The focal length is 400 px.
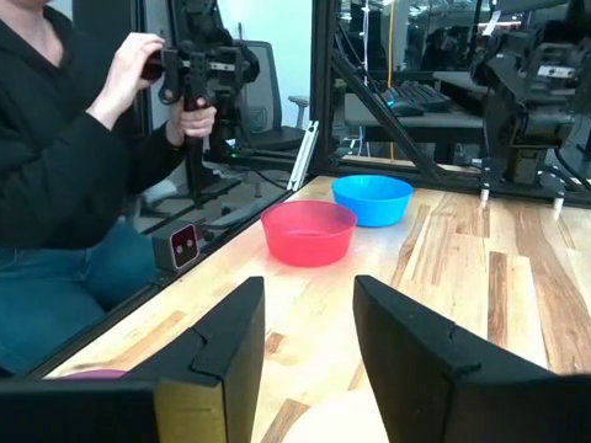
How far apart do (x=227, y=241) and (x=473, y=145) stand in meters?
0.819

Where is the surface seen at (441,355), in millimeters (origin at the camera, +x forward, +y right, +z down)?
(65, 23, 21)

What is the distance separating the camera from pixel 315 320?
1.262 feet

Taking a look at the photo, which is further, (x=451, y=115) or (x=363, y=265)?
(x=451, y=115)

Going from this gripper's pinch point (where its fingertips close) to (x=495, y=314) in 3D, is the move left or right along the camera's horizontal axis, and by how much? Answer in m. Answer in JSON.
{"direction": "right", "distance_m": 0.189}

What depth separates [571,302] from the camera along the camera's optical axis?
0.419 meters

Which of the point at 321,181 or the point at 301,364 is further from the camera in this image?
the point at 321,181

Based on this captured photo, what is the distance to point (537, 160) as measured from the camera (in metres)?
0.663

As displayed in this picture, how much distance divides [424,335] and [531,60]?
518 millimetres

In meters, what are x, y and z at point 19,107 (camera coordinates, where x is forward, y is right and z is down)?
(0.516, -0.369, -0.152)

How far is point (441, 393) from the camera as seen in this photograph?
0.063 metres

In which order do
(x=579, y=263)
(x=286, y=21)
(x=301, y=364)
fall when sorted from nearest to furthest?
(x=301, y=364) < (x=579, y=263) < (x=286, y=21)

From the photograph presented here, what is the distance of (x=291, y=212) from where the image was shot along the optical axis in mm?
543

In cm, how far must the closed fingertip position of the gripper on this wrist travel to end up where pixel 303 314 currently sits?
29.2

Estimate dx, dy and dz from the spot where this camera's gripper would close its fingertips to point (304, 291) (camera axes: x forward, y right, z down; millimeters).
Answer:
(322, 4, 55)

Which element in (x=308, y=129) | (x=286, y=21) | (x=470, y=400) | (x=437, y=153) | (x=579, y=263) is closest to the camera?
(x=470, y=400)

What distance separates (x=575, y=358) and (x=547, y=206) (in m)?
0.387

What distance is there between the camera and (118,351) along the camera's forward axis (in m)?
0.340

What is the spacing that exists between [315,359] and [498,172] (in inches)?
20.88

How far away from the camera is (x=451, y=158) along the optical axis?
3.577 feet

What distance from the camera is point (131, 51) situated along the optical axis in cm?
54.3

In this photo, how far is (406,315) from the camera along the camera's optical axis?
80mm

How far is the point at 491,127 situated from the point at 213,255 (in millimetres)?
544

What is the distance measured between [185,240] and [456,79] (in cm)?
117.5

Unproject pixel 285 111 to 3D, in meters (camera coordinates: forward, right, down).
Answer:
(2.815, -0.076, -0.766)

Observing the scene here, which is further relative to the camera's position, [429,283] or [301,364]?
[429,283]

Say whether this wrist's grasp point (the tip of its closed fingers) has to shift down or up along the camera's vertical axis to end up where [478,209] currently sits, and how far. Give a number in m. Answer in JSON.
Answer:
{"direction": "up", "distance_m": 0.038}
